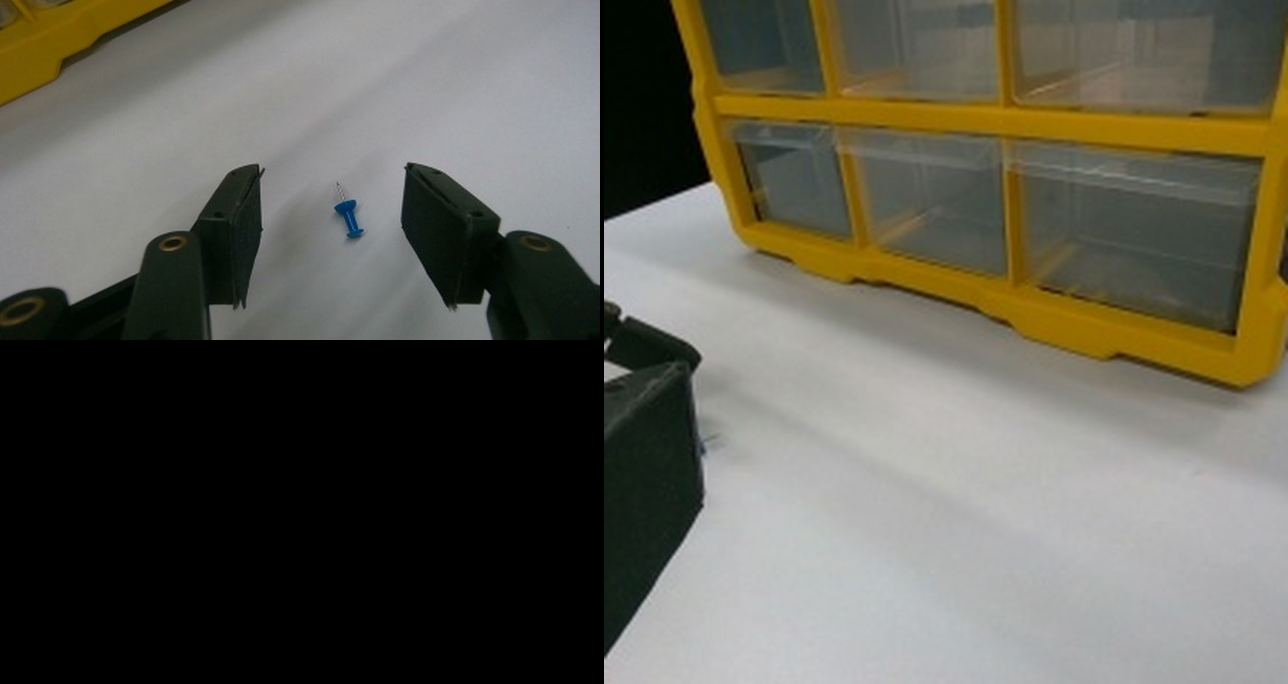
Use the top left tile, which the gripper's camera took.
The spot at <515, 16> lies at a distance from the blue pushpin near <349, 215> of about one hundred sixty-four millimetres.
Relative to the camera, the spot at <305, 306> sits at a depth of one hundred seven millimetres.
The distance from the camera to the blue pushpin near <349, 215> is one hundred nineteen millimetres.
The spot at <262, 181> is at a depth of one hundred thirty-one millimetres.
